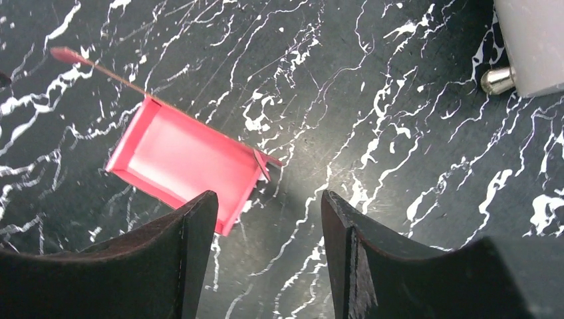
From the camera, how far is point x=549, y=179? about 0.289 meters
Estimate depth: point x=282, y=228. about 0.288 meters
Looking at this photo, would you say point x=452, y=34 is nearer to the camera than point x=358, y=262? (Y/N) N
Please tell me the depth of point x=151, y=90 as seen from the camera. about 0.295 meters
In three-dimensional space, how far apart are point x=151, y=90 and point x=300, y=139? about 0.161 meters
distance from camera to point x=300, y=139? about 0.292 meters
